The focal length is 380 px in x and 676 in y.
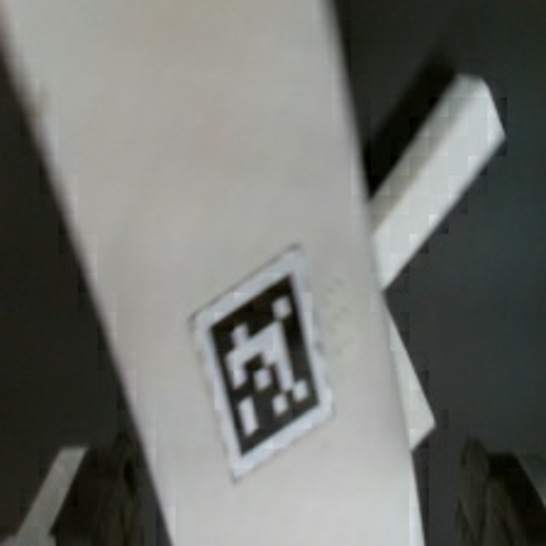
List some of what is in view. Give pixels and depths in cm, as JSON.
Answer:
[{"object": "cabinet", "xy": [208, 220], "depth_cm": 8.2}]

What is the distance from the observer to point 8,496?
0.279 meters

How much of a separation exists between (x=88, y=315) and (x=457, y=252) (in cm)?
24.9

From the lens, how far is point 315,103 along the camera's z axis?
7.9cm

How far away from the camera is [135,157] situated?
0.259 ft

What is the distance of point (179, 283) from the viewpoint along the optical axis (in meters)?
0.084

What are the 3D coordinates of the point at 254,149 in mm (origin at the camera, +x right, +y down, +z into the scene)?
(-5, -14, 80)

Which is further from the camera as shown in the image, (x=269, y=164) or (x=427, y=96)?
(x=427, y=96)

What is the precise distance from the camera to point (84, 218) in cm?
8.0

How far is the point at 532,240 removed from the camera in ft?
0.870

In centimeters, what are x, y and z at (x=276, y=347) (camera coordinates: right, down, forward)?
(0.0, 1.0, 8.8)

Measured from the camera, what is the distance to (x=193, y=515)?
0.306ft

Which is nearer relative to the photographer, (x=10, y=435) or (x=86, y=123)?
(x=86, y=123)

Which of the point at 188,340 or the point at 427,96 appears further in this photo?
the point at 427,96

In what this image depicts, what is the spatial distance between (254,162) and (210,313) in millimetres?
21

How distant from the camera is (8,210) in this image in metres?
0.242

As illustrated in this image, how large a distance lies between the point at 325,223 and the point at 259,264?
0.050 ft

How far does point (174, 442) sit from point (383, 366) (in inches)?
1.97
